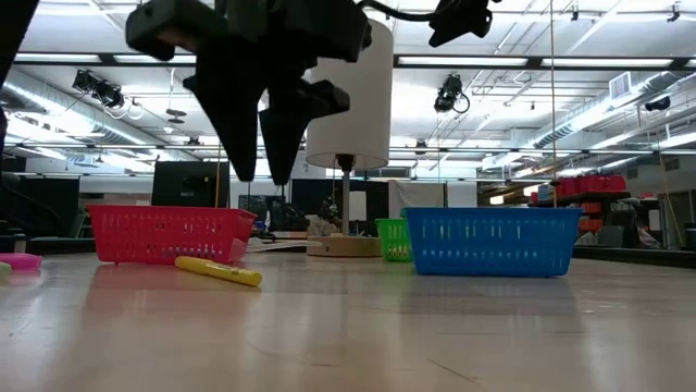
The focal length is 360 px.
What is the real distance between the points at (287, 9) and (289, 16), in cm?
0.6
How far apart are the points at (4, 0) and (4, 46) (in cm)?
4.5
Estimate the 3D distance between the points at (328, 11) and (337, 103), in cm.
10.0
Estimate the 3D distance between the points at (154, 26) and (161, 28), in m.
0.003
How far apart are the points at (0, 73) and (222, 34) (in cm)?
34.6
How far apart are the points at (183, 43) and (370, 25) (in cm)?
13.1
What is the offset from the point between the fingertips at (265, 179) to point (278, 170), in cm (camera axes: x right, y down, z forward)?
0.7, -0.8, 1.7
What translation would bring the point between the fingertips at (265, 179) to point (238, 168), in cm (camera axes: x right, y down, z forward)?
-1.6, -0.7, -1.7
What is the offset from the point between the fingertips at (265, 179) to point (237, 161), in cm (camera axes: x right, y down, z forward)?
-1.6, -1.2, -1.8
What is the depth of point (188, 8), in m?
0.188
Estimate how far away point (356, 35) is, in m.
0.247
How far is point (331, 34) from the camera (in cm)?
22.7
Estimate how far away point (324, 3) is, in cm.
22.3
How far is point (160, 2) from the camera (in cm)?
19.3
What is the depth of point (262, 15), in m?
0.243
